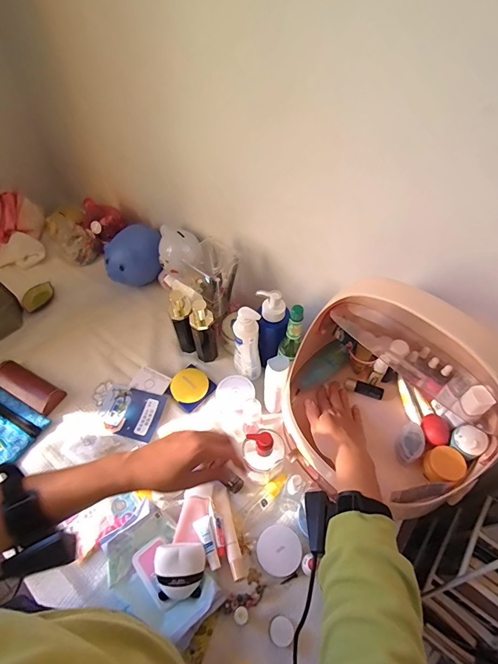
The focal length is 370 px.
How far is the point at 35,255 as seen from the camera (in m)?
0.974

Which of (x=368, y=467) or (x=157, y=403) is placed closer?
(x=368, y=467)

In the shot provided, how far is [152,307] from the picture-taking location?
884 mm

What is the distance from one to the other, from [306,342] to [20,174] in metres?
0.974

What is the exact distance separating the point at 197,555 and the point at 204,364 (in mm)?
367

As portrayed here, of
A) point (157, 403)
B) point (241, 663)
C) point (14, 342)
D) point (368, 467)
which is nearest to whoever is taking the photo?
point (368, 467)

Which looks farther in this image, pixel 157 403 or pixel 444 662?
pixel 444 662

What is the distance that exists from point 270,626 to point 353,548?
0.287 m

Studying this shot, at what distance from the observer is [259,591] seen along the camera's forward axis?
1.889 feet

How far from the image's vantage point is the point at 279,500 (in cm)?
64.9

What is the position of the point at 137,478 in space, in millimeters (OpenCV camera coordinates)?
(-123, 163, 407)

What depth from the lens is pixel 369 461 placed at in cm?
48.9

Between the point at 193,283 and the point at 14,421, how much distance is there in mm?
449

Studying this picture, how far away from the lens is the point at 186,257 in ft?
2.525

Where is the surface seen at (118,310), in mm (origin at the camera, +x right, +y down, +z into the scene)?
(-317, -52, 897)

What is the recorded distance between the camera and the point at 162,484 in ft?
1.363

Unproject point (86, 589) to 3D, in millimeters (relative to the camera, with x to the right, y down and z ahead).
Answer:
(-255, 404, 576)

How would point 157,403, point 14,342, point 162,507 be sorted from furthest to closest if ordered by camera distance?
point 14,342
point 157,403
point 162,507

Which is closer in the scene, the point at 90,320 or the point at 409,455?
the point at 409,455

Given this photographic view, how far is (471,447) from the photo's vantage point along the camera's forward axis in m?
0.515

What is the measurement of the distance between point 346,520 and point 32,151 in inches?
44.23

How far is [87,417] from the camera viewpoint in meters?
0.742

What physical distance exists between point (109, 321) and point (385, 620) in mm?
780
